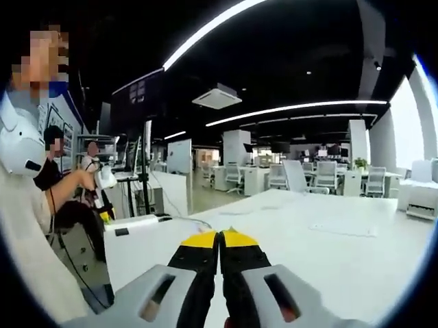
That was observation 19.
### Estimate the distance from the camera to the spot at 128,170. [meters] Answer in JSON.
{"estimate_m": 1.21}

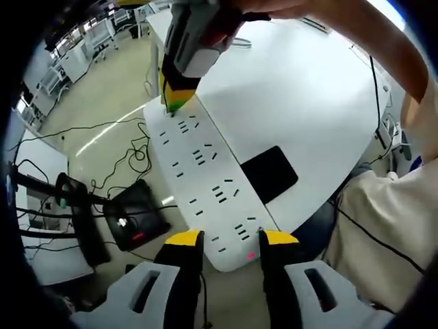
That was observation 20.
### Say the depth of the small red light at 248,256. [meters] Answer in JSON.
{"estimate_m": 0.12}

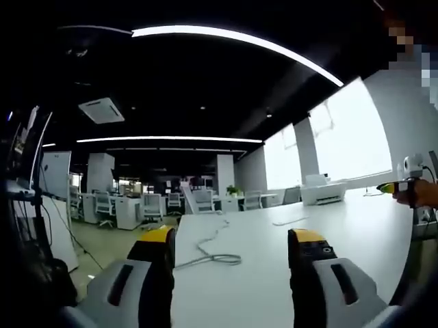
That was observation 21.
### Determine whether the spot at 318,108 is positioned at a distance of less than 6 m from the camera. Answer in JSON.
{"estimate": true}

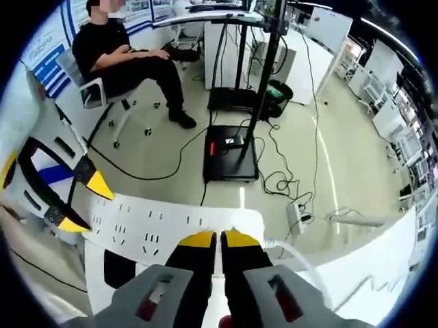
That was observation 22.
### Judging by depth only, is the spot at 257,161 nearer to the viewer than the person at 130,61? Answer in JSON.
{"estimate": false}

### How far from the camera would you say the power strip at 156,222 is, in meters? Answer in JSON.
{"estimate_m": 0.13}

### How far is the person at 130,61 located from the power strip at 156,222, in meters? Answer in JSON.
{"estimate_m": 0.88}

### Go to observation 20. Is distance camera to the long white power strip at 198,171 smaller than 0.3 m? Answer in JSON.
{"estimate": true}

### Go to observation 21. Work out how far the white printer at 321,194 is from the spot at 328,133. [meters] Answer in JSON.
{"estimate_m": 2.20}

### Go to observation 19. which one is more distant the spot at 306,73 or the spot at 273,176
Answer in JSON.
{"estimate": "spot at 273,176"}

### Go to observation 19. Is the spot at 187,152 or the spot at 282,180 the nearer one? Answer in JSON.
{"estimate": "spot at 187,152"}

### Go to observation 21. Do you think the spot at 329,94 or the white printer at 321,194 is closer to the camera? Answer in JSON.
{"estimate": "white printer at 321,194"}

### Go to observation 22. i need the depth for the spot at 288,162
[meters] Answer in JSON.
{"estimate_m": 1.04}

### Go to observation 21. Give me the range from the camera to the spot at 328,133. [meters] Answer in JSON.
{"estimate_m": 2.51}

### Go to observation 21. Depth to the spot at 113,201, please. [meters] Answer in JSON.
{"estimate_m": 2.59}

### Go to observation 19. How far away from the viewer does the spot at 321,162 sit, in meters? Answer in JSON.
{"estimate_m": 2.42}

